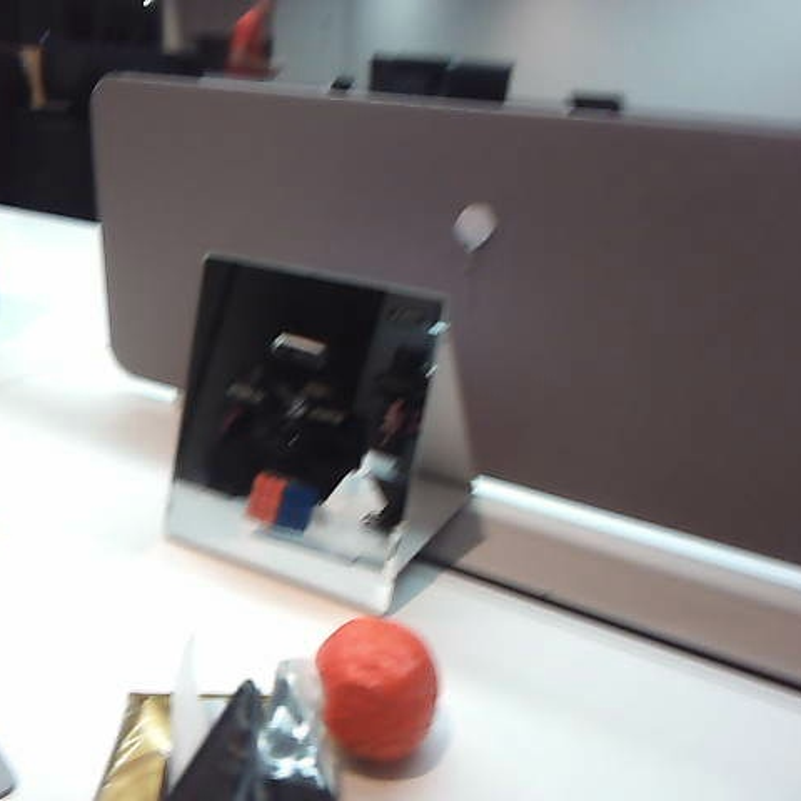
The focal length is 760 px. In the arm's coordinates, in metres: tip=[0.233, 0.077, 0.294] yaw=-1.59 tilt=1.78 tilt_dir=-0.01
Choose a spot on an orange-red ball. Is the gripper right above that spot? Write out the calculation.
Orange-red ball: pixel (376, 685)
Spot straight below the gripper: below the picture
Error right in the picture ≈ 0.038 m
Error up in the picture ≈ 0.243 m
Picture right, in the arm's axes = (cos(yaw), sin(yaw)) = (cos(-1.59), sin(-1.59)) = (-0.019, -1.000)
Picture up, in the arm's axes = (-sin(yaw), cos(yaw)) = (1.000, -0.019)
Move = error right × picture right + error up × picture up = 0.038 × (-0.019, -1.000) + 0.243 × (1.000, -0.019) = (0.242, -0.043) m
New position = tip + move = (0.233, 0.077) + (0.242, -0.043) = (0.475, 0.034) m
Length of the move = √(0.242² + (-0.043)²) = 0.246 m
Lined up (within 0.02 m)? 0.246 ≥ 0.02, so no
